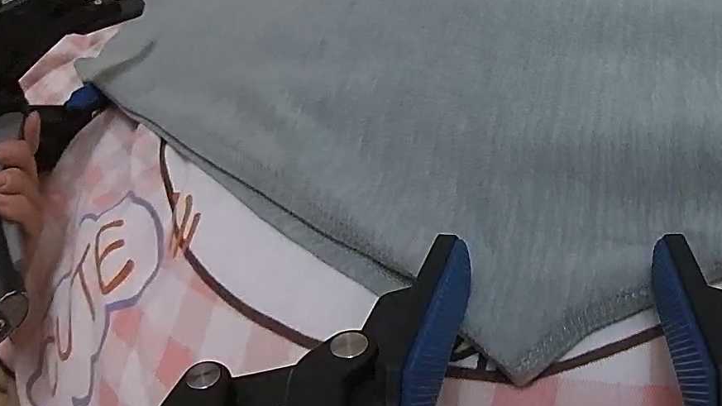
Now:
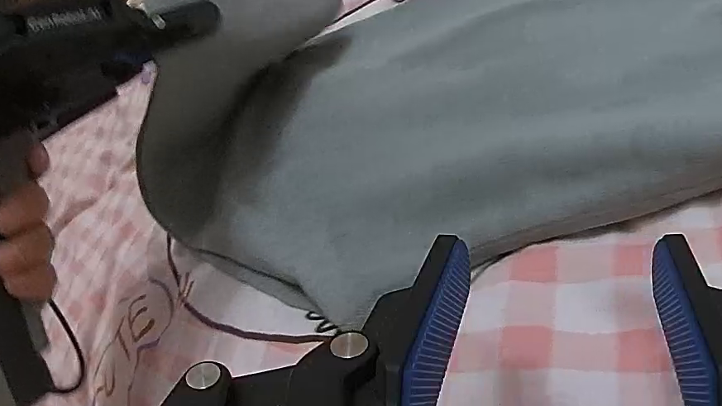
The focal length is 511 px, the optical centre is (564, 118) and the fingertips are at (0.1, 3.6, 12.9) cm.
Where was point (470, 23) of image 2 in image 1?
out of view
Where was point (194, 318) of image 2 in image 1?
[195, 275]
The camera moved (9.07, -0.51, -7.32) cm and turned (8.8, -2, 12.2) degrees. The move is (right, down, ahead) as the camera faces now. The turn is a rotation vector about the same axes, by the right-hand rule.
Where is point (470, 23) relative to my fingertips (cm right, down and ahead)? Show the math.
Same point in image 1: out of view, so can't triangulate
Depth ≈ 26.9 cm
Right of the camera = (x − centre x) × depth ÷ focal length = (470 − 564) × 26.9 ÷ 511 = -4.9 cm
Down from the camera = (y − centre y) × depth ÷ focal length = (23 − 118) × 26.9 ÷ 511 = -5.0 cm
Offset = (right, down, depth) − fingertips = (-4.9, -5.0, 26.9) − (0.1, 3.6, 12.9) = (-5.0, -8.6, 14.0) cm
Would the fingertips close on that exact spot? no
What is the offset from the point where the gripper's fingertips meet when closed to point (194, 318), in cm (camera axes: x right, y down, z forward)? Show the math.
Same point in image 1: (195, 275)
Lens distortion: too large to triangulate
Depth ≈ 19.8 cm
Right of the camera ≈ -19.2 cm
Down from the camera ≈ 10.4 cm
Offset = (right, down, depth) − fingertips = (-19.2, 10.4, 19.8) − (0.1, 3.6, 12.9) = (-19.3, 6.8, 6.9) cm
Would the fingertips close on that exact spot? no
